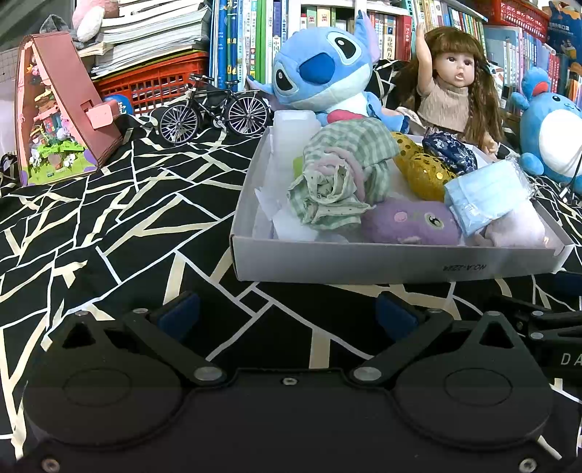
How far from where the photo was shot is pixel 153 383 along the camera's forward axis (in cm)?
5.1

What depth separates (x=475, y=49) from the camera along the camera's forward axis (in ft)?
0.901

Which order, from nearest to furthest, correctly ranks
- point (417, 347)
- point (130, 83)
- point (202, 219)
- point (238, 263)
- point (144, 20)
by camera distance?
point (417, 347) → point (238, 263) → point (202, 219) → point (144, 20) → point (130, 83)

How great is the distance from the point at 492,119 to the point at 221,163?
42.9 centimetres

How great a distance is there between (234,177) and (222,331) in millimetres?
185

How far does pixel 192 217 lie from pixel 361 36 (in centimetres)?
35.9

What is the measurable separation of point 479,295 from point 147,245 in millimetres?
252

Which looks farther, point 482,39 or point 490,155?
point 482,39

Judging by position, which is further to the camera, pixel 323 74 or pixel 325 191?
pixel 323 74

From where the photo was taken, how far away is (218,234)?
0.671ft

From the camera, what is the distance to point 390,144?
6.71 inches

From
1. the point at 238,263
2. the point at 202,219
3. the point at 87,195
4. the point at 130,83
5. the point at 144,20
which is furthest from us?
the point at 130,83

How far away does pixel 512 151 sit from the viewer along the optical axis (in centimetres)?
38.9

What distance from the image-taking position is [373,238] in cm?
16.9

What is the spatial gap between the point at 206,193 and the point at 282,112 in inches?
5.01

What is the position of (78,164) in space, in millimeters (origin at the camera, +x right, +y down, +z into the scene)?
(-319, -98, 310)

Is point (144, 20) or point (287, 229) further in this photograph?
point (144, 20)

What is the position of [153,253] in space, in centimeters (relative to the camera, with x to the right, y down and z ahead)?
(-10.2, 1.8, 18.6)

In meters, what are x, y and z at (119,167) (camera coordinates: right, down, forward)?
(-0.241, -0.089, 0.324)

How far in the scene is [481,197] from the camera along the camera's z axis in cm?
16.3

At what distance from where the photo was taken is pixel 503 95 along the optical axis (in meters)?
0.409

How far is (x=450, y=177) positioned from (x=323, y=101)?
8.14 inches

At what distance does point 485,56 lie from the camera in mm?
409
